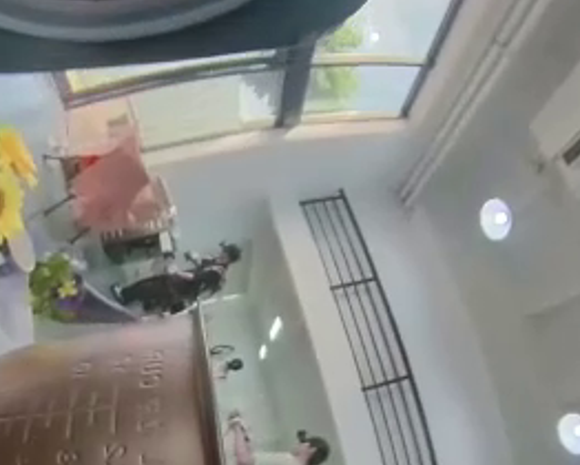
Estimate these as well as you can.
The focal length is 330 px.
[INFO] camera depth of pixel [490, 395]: 4.40m
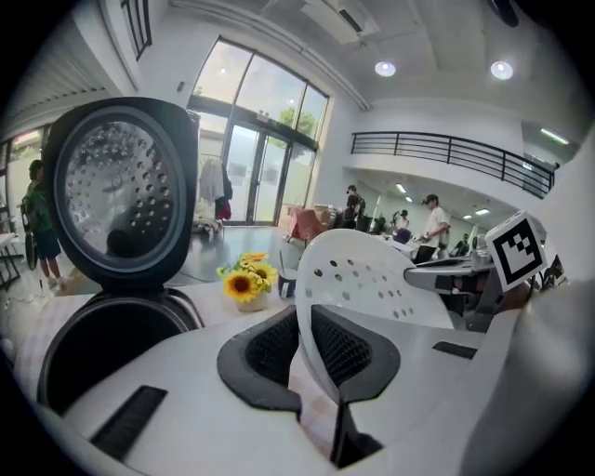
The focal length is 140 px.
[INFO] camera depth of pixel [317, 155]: 3.79m
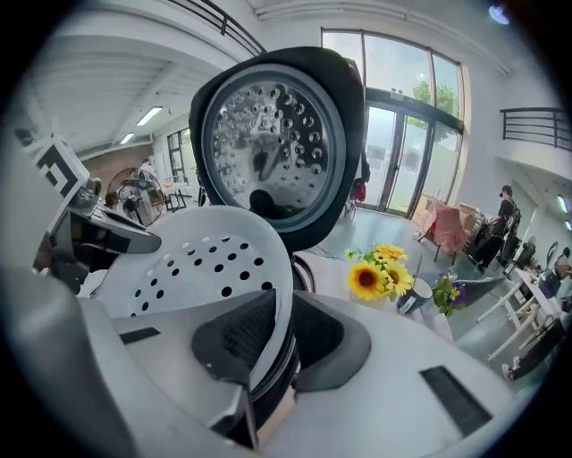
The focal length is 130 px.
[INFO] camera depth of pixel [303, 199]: 0.17m
